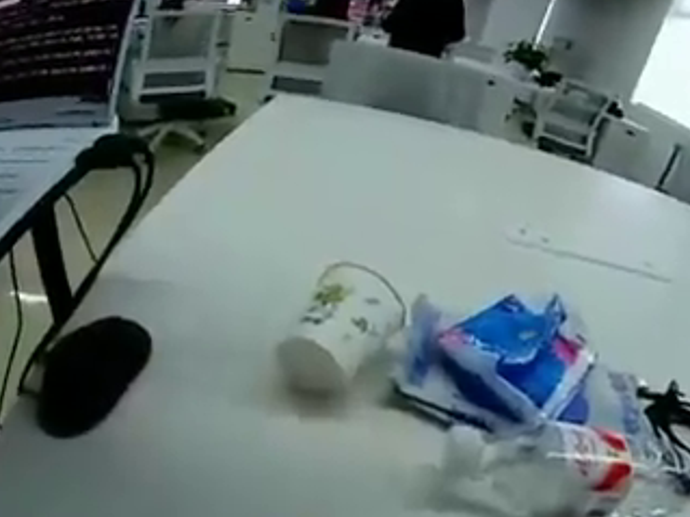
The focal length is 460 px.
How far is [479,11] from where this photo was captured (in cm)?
538.6

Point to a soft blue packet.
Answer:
[511,355]

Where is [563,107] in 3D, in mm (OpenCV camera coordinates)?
(1548, -1210, 3049)

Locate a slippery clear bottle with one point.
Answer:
(561,468)

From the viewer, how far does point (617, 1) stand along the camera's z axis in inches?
168.79

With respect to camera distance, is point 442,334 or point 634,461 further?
point 442,334

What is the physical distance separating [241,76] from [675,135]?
452.5cm

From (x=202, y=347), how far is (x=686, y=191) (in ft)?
5.645

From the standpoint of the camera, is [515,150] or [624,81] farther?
[624,81]

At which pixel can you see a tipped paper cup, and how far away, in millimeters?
[336, 327], 287 millimeters

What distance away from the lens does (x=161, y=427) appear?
0.875ft

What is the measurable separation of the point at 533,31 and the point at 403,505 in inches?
242.81

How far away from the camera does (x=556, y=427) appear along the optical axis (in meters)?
0.237

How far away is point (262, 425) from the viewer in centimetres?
28.1

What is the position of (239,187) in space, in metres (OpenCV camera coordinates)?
(-0.141, -0.095, 0.586)

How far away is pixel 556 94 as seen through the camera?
9.882 feet

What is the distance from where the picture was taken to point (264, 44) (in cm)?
490.1

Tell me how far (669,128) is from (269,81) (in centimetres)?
332.6

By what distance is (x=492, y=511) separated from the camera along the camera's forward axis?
0.777ft

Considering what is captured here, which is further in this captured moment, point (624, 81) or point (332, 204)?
point (624, 81)
